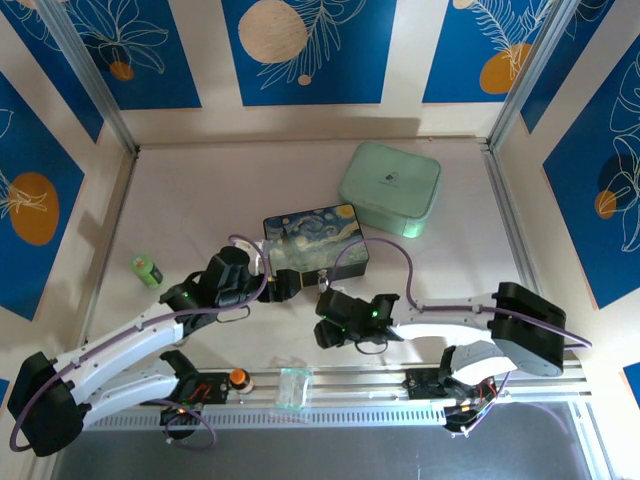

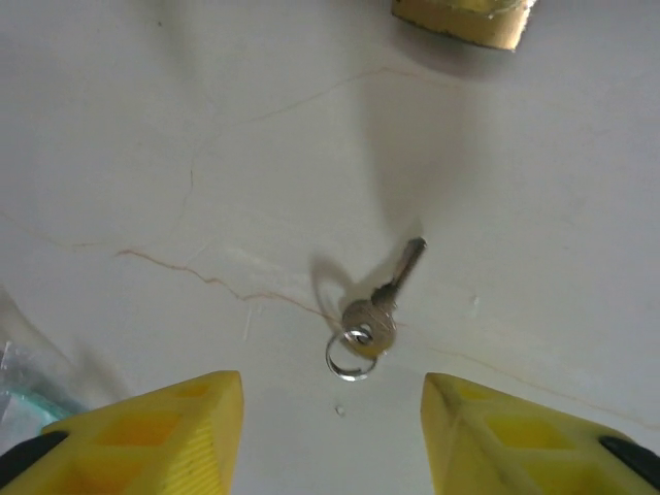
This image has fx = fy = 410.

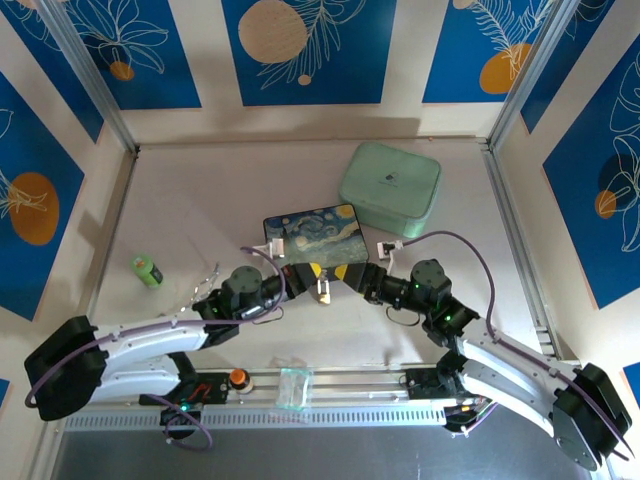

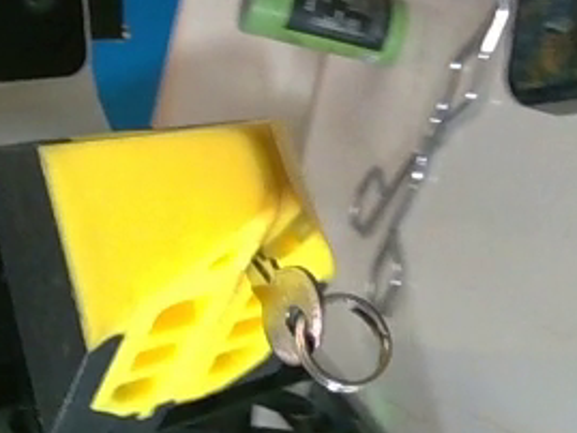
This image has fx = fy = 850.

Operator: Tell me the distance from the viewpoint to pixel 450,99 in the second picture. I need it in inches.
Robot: ~3.9 inches.
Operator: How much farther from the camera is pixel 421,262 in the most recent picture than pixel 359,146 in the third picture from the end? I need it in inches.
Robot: 15.3 inches.
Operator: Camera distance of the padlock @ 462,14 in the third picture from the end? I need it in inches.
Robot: ~3.3 inches.
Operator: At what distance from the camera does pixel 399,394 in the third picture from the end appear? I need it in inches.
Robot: ~4.4 inches.
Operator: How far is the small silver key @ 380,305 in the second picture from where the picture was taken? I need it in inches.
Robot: ~4.3 inches.
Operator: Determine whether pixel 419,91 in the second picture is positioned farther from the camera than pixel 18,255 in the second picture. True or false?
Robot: False.
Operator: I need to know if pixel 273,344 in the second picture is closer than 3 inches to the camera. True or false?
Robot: False.
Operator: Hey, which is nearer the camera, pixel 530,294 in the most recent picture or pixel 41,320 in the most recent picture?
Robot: Pixel 41,320 in the most recent picture.
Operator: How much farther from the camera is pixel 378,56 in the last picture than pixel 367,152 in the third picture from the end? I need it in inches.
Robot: 18.7 inches.
